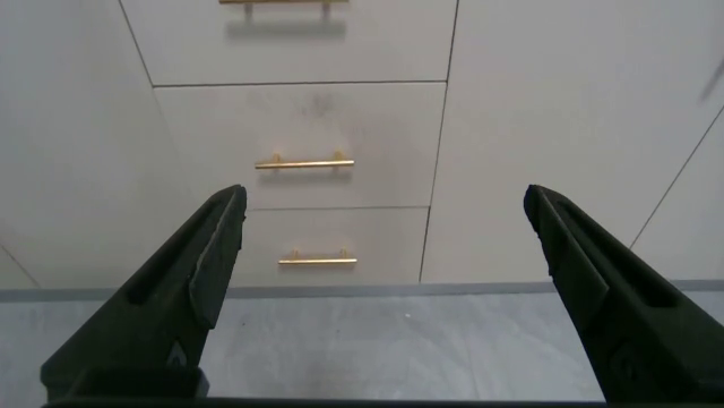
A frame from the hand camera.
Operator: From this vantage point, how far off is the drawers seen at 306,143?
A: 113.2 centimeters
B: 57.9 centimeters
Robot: B: 57.9 centimeters
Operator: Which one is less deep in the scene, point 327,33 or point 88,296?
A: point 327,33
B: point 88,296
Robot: A: point 327,33
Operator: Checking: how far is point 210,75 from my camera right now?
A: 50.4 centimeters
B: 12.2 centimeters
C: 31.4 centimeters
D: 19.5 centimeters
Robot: A: 50.4 centimeters
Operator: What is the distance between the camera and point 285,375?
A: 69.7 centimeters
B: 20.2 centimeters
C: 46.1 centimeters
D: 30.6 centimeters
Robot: A: 69.7 centimeters
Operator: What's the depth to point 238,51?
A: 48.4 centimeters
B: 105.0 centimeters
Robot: A: 48.4 centimeters
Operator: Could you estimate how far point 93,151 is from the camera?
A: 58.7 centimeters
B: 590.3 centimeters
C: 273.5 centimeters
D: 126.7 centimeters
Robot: A: 58.7 centimeters
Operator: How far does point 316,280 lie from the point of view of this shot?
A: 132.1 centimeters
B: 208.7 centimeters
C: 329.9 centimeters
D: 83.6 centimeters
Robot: D: 83.6 centimeters
